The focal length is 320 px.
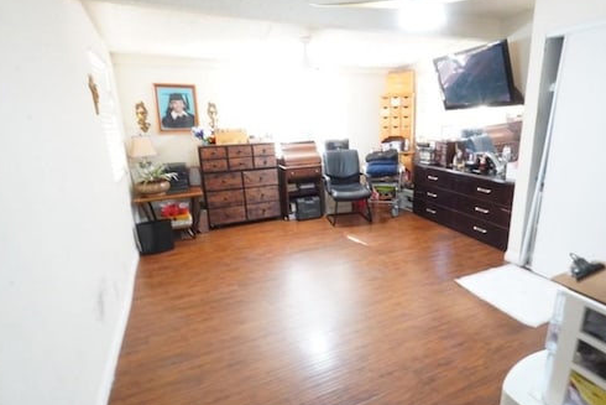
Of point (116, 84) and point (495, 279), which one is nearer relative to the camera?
point (495, 279)

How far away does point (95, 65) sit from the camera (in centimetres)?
293

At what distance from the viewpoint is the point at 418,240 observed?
3570 millimetres

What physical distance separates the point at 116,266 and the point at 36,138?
136 centimetres

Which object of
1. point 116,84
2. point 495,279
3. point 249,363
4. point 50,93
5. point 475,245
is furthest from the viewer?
point 116,84

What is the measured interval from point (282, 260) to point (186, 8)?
2.28 metres

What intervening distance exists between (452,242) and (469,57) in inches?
81.8

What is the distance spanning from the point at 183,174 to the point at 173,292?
191cm

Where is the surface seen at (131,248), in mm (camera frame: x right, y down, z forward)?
(-1662, 457, 3383)

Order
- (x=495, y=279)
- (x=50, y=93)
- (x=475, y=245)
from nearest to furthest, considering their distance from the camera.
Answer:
(x=50, y=93)
(x=495, y=279)
(x=475, y=245)

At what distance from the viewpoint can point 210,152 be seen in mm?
4298

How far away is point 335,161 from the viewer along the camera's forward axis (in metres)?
4.51

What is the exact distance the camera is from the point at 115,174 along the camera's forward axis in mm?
3119

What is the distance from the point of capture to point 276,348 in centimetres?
204

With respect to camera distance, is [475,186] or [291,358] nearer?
[291,358]

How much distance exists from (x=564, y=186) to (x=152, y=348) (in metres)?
3.20

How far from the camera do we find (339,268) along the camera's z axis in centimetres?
307

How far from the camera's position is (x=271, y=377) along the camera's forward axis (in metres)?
1.81

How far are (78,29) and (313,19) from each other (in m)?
1.67

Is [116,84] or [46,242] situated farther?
[116,84]

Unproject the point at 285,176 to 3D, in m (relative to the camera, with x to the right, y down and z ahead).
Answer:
(-0.23, -0.36, 4.63)

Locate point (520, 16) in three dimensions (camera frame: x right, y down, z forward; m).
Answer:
(2.27, -1.93, 3.15)

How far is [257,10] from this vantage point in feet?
8.38
